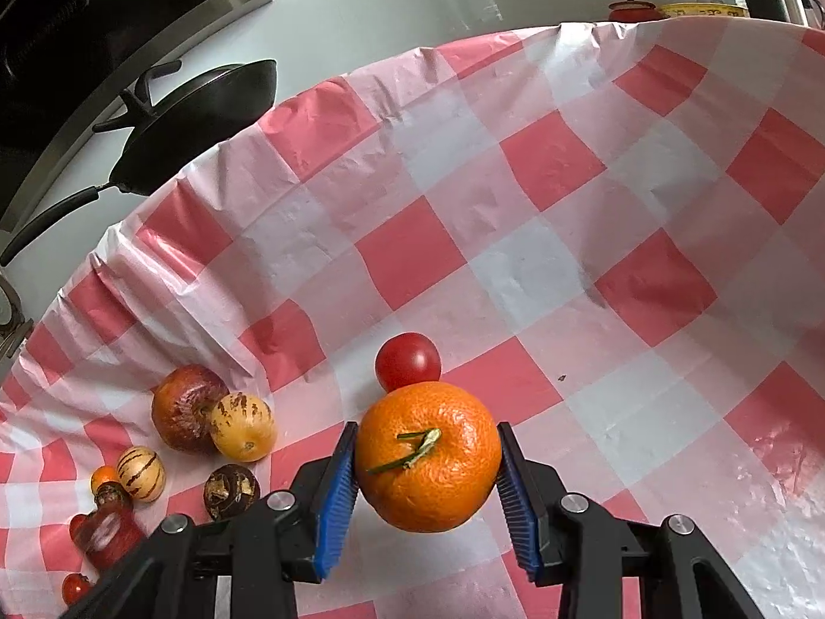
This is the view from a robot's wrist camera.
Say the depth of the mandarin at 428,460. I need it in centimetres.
9.0 centimetres.
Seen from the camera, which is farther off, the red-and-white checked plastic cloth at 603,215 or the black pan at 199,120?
The black pan.
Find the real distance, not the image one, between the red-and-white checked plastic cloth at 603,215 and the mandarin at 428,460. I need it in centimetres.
18.6 centimetres.
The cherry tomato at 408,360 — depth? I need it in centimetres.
19.2 centimetres.
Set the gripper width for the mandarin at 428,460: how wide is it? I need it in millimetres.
40 millimetres.
